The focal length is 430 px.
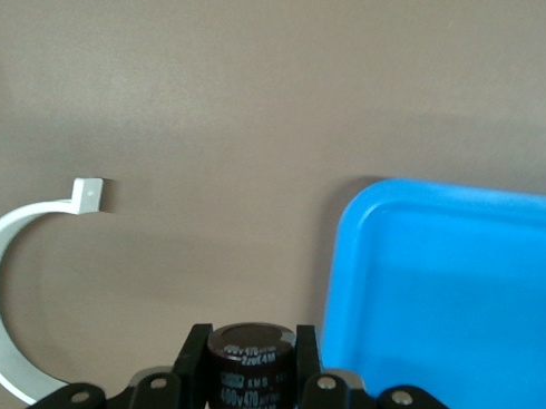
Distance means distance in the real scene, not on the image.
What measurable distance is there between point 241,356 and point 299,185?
0.185 m

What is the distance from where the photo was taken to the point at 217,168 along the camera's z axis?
0.308m

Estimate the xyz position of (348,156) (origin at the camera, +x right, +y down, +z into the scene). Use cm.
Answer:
(5.1, -3.3, 29.4)

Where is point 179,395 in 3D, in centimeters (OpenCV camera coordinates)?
(-2.5, 5.0, 11.4)

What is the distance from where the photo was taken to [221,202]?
1.021 ft

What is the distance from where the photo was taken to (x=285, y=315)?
31.7 cm

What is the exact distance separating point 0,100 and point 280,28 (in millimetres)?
215

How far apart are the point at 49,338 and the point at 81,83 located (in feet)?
0.665

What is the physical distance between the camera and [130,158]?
12.42 inches

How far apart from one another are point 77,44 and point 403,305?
297 mm

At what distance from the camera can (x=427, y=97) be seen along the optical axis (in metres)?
0.281

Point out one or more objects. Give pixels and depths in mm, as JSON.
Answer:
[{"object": "dark capacitor", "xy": [250, 373], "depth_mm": 128}]

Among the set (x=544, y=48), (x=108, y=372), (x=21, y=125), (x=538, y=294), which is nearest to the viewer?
(x=544, y=48)

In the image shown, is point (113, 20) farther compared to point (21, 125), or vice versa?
point (21, 125)

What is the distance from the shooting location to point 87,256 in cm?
33.2

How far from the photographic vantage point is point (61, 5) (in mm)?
305

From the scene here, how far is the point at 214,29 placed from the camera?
0.962ft

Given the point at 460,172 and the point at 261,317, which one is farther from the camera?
the point at 261,317
